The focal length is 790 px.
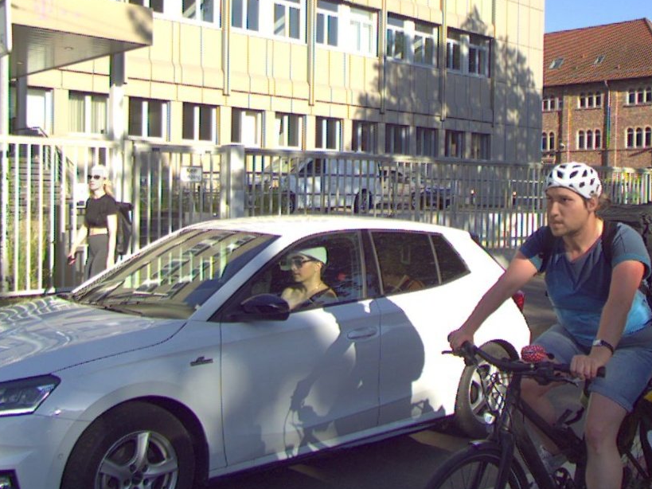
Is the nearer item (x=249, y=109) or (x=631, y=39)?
(x=249, y=109)

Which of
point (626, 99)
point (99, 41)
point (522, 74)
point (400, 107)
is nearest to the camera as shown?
point (99, 41)

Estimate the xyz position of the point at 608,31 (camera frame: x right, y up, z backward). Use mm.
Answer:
(26810, 19505, -74740)

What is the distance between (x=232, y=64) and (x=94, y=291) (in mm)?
28255

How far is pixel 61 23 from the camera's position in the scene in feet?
54.3

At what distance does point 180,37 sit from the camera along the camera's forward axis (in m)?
30.1

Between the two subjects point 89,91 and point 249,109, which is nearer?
point 89,91

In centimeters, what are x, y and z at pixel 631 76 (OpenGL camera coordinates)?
(2626, 1386, -6781)

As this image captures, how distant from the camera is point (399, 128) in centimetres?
4346

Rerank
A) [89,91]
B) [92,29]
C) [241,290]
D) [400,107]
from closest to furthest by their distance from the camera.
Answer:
[241,290] → [92,29] → [89,91] → [400,107]

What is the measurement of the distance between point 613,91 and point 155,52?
50.9 metres

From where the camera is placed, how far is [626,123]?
68.4 metres

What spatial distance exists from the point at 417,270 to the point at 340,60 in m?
31.8

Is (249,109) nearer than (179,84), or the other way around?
(179,84)

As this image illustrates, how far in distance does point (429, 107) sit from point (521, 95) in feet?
28.5

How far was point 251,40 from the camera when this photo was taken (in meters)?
32.5

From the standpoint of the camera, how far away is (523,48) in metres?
46.1

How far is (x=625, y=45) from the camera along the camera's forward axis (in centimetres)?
7045

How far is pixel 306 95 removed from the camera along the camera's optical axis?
34642mm

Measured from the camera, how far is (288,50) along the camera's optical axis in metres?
33.9

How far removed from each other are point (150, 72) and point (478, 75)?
20.8 meters

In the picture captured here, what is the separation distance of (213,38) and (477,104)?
57.7 feet

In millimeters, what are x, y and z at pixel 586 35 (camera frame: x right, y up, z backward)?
(25269, 19533, -76304)
